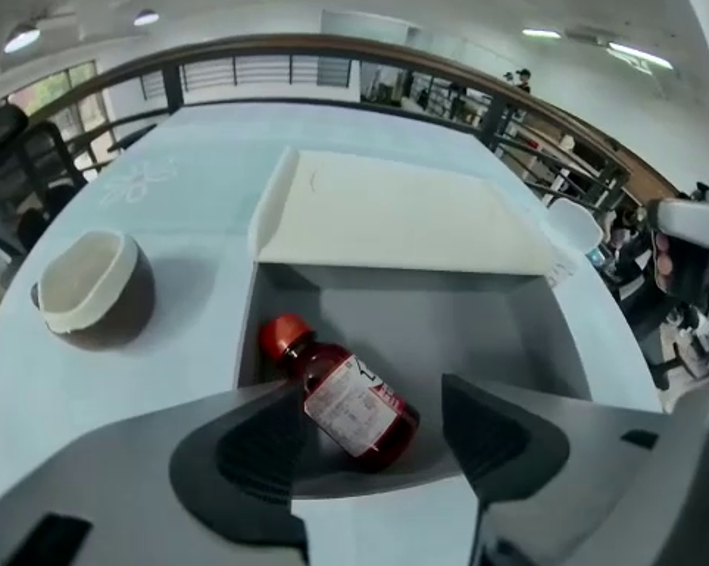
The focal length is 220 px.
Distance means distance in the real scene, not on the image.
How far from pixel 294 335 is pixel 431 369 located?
0.11m

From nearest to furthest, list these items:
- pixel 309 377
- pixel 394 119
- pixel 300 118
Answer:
pixel 309 377 → pixel 300 118 → pixel 394 119

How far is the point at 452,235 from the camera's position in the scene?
165mm

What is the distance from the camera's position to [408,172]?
0.21 meters

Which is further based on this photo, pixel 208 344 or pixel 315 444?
pixel 208 344

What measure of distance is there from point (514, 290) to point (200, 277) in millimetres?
314

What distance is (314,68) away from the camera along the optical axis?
432.8 cm

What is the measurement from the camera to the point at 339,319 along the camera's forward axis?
18.1 centimetres

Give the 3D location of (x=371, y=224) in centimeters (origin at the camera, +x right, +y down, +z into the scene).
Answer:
(1.2, -4.3, 15.9)

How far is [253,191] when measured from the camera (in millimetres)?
284

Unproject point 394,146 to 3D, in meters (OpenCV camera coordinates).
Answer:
(0.086, -0.309, 0.443)

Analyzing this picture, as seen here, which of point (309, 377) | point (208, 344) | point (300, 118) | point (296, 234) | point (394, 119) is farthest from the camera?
point (394, 119)

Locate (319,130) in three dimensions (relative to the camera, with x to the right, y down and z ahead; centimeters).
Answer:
(-8.7, -35.1, 45.0)

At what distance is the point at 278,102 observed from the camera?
637 mm

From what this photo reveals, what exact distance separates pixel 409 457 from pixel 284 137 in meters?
0.54

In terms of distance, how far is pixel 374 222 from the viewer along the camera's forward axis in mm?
161

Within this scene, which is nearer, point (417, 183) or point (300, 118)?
point (417, 183)

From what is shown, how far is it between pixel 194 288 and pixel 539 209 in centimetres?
62.9

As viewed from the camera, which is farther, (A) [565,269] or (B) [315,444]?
(A) [565,269]

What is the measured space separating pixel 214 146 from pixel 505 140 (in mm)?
1116

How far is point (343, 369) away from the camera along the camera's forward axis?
0.12 m

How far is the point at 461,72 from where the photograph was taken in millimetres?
548

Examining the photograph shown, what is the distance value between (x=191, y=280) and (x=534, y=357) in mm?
334
